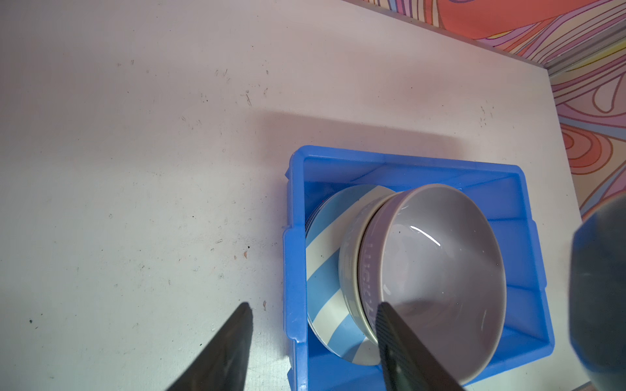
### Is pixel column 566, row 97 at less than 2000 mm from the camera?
yes

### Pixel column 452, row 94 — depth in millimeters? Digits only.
457

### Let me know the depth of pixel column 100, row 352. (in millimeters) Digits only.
216

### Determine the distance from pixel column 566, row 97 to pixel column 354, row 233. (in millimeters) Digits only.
847

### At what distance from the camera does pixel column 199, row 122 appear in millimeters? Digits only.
282

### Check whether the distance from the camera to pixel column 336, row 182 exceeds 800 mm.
no

